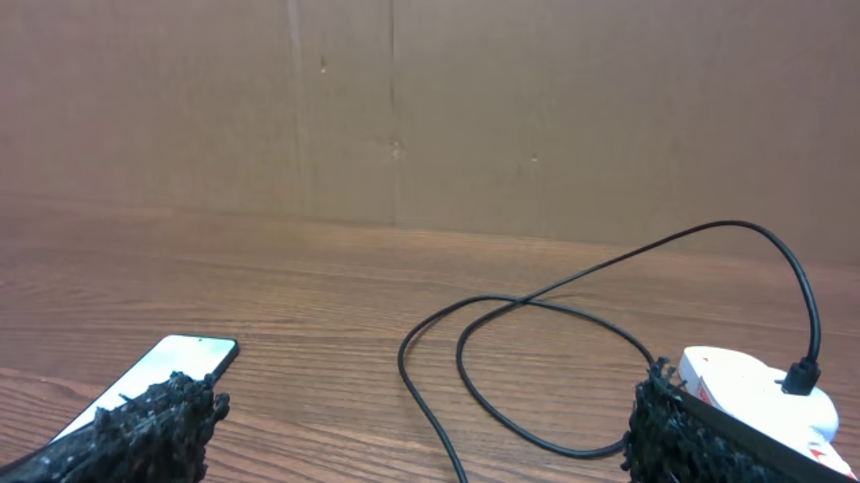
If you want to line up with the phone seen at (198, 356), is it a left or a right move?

left

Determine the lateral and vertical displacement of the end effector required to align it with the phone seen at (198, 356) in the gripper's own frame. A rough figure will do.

200mm left / 178mm down

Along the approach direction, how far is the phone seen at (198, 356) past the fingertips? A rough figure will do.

228mm

